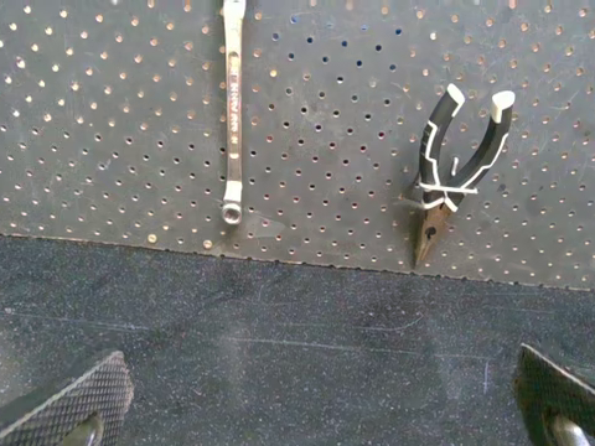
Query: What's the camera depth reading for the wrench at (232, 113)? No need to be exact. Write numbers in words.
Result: Thirty-one centimetres
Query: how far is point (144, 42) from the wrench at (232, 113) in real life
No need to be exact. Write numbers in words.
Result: Eight centimetres
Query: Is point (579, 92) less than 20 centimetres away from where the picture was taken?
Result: No
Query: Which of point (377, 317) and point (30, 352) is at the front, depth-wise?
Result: Point (30, 352)
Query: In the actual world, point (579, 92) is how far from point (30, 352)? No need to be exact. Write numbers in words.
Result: Forty-four centimetres
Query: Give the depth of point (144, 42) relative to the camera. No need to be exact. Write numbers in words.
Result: Thirty centimetres
